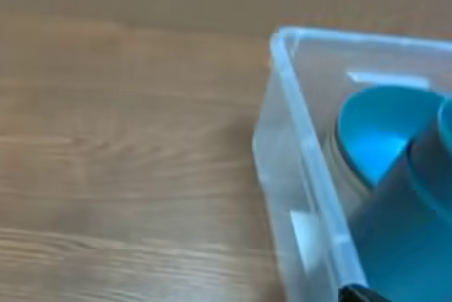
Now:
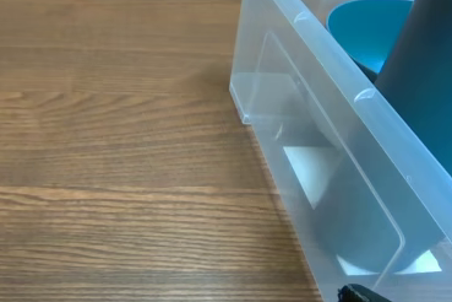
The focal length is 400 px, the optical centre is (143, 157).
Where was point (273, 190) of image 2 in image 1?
[276, 252]
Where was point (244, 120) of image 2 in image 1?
[260, 181]
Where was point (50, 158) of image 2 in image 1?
[96, 208]
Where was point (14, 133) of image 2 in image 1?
[66, 180]
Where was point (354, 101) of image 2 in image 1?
[335, 241]
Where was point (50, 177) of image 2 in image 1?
[96, 226]
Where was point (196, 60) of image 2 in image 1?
[224, 110]
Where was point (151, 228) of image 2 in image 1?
[173, 281]
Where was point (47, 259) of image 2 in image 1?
out of view
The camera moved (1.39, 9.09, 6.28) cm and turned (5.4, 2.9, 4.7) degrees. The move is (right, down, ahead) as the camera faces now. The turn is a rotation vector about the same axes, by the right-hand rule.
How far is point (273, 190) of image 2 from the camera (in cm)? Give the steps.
In image 1: (276, 252)
Lens distortion: small
Without the rotation = (276, 252) rotated by (-5.4, -2.9, -4.7) degrees = (266, 280)
Parallax in y = 280 − 190 = 90 px
Pixels from centre = 280 − 157 = 123 px
Depth = (focal length × move down − pixels from centre × move ahead) ÷ parallax = (400 × 9.09 − 123 × 6.28) ÷ 90 = (3636 − 772.44) ÷ 90 = 2863.56 ÷ 90 = 31.8 cm
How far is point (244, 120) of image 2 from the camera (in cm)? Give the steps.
In image 1: (260, 181)
Lens distortion: small
Without the rotation = (260, 181) rotated by (-5.4, -2.9, -4.7) degrees = (242, 210)
Parallax in y = 210 − 120 = 90 px
Pixels from centre = 210 − 157 = 53 px
Depth = (focal length × move down − pixels from centre × move ahead) ÷ parallax = (400 × 9.09 − 53 × 6.28) ÷ 90 = (3636 − 332.84) ÷ 90 = 3303.16 ÷ 90 = 36.7 cm
